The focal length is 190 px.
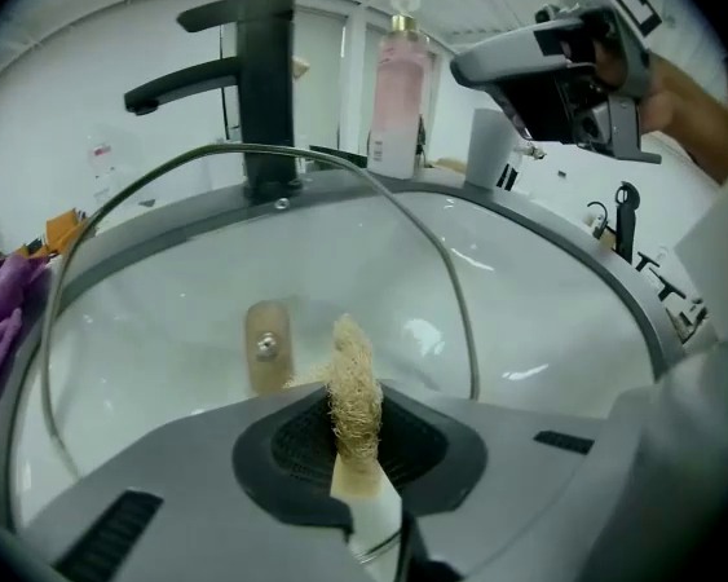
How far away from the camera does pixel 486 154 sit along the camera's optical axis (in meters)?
0.24

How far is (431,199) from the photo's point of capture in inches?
9.56

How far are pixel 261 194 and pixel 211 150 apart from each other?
0.06 metres

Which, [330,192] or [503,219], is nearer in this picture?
[330,192]

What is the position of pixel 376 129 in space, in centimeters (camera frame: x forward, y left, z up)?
(20.7, -2.0, 20.8)

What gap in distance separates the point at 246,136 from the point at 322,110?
3.03m

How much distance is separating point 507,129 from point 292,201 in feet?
1.09

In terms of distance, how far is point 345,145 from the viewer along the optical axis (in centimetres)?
250.5

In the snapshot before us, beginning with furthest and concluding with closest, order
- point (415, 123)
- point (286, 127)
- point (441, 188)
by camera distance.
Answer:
point (441, 188) → point (415, 123) → point (286, 127)

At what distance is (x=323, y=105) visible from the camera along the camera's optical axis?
1.97 meters

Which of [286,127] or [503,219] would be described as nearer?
[286,127]

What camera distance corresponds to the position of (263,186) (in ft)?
0.51

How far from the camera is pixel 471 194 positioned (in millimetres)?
231

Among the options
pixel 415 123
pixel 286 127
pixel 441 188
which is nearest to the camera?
pixel 286 127

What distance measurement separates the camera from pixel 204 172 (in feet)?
5.21

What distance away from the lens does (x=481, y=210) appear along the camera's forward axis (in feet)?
0.74

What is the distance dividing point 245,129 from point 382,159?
16.6 centimetres

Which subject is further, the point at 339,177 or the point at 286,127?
the point at 339,177

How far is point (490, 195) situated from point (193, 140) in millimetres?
2698

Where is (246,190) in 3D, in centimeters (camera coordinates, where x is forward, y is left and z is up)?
(15.3, 11.1, 9.6)

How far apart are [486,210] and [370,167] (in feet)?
0.56

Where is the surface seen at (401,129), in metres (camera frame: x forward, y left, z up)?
(0.191, -0.048, 0.193)

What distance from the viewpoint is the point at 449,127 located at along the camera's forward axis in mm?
3032
